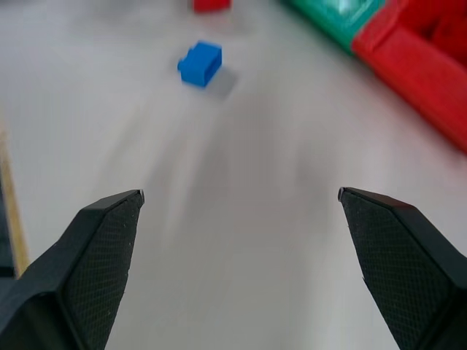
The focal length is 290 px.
(1) Quick check: the blue block wider than 4 centimeters?
Solution: No.
(2) Before I go further, how long is the blue block, in centimetres?
Solution: 3.4 centimeters.
